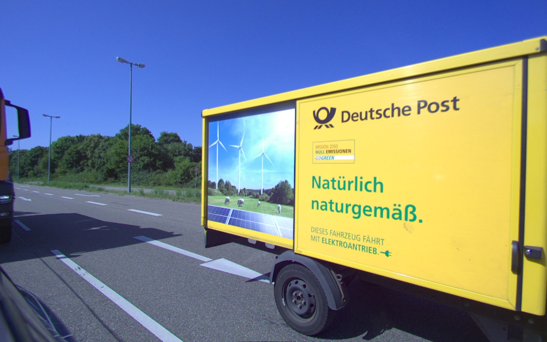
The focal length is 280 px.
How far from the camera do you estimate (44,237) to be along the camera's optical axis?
22.9ft

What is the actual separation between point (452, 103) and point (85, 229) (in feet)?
30.4

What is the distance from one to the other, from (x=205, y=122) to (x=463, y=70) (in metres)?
2.69

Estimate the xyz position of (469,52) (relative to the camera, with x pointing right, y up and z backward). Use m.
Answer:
(1.21, 0.69, -1.71)

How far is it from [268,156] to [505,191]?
6.23 feet

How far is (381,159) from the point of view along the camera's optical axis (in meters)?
2.10

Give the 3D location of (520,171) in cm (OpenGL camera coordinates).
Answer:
(141, -1, -160)

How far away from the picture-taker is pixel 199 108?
347 cm

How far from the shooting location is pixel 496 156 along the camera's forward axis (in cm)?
167

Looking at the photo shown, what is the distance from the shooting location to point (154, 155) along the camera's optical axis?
5157 centimetres

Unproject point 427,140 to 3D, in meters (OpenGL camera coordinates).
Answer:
(1.07, 0.19, -1.93)

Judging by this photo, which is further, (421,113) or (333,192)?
(333,192)

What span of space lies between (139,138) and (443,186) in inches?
2301

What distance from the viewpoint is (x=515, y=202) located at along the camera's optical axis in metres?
1.59

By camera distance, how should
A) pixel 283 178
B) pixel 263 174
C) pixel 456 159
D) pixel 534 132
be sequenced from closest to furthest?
1. pixel 534 132
2. pixel 456 159
3. pixel 283 178
4. pixel 263 174

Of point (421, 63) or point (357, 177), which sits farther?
point (357, 177)

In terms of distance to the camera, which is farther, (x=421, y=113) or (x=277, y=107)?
(x=277, y=107)

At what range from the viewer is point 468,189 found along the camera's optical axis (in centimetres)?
176

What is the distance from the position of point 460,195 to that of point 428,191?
18 cm

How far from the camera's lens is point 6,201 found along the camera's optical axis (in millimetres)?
5641

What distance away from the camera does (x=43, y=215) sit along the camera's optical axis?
11244 mm

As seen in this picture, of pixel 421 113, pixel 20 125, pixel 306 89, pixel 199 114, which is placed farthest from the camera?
pixel 20 125

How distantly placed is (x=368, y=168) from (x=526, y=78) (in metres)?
1.03
